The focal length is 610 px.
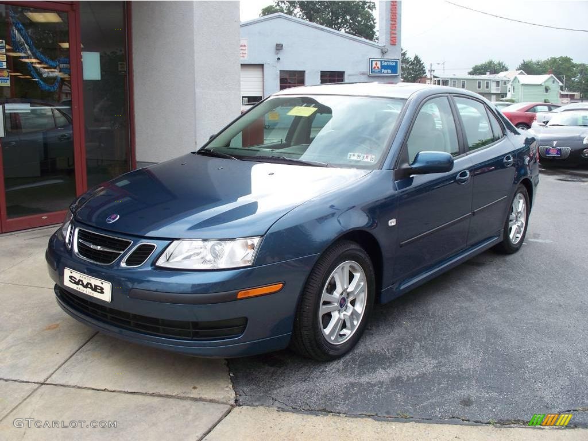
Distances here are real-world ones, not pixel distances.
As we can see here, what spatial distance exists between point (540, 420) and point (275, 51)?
107ft

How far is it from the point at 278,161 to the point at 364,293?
1.06m

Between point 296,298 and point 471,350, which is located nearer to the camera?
point 296,298

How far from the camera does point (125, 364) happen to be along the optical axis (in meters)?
3.47

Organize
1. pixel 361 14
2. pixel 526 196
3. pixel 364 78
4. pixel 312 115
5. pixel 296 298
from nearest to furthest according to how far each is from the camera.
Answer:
pixel 296 298, pixel 312 115, pixel 526 196, pixel 364 78, pixel 361 14

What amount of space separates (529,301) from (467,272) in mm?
781

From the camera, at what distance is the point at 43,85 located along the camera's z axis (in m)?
6.37

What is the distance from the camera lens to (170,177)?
3957 millimetres

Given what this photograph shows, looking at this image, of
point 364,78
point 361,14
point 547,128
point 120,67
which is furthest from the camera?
point 361,14

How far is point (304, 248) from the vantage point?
3.20 metres

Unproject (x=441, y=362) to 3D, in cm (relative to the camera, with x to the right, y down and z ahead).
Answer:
(88, 84, 361)

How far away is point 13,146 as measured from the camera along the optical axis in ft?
20.1

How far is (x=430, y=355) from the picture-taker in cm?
371

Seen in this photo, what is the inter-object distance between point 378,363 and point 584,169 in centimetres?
1170

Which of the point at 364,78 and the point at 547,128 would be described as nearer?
the point at 547,128

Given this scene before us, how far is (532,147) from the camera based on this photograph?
5980 mm

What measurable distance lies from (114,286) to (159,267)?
0.90 ft

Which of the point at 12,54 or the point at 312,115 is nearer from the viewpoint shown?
the point at 312,115

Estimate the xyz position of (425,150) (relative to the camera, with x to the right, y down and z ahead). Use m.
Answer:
(0.93, -0.49, 4.29)

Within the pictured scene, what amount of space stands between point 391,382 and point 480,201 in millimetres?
2101

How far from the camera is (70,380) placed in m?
3.30

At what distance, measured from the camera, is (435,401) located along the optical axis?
3164 mm

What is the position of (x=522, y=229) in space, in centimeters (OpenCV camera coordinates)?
(224, 9, 597)
